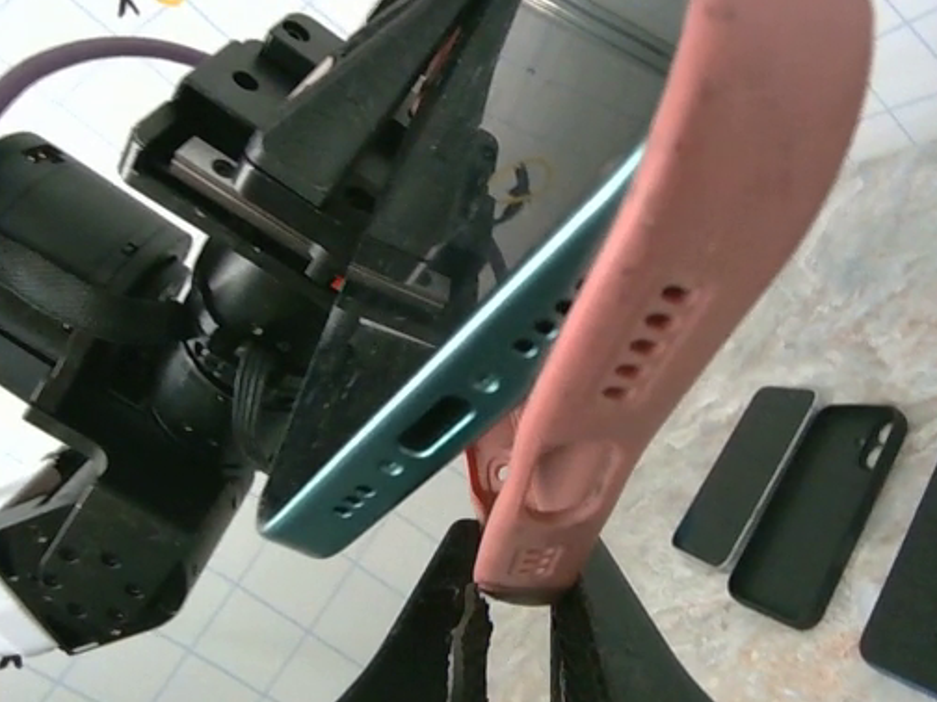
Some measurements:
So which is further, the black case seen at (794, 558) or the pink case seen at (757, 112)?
black case
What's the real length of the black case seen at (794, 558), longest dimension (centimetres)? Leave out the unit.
14.9
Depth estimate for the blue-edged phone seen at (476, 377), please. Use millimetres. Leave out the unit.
72
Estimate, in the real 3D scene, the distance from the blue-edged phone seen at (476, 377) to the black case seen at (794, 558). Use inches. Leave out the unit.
17.4
